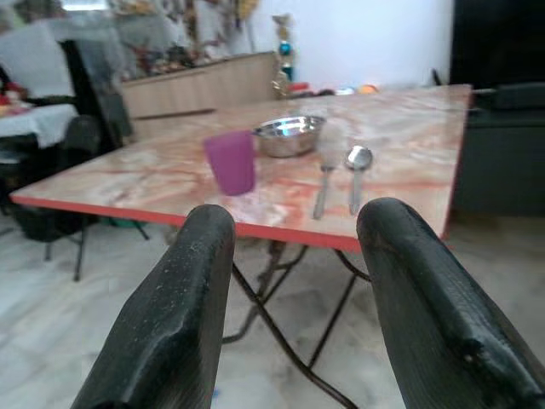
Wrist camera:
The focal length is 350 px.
Estimate depth: the cup at pixel (231,163).
A: 469 millimeters
B: 257 millimeters
C: 141 millimeters
D: 77 millimeters
A

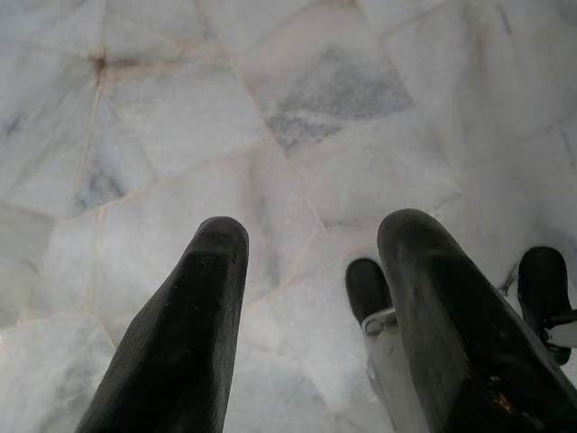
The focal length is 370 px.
Estimate depth: pixel (463,212).
A: 1058 millimeters
B: 642 millimeters
B

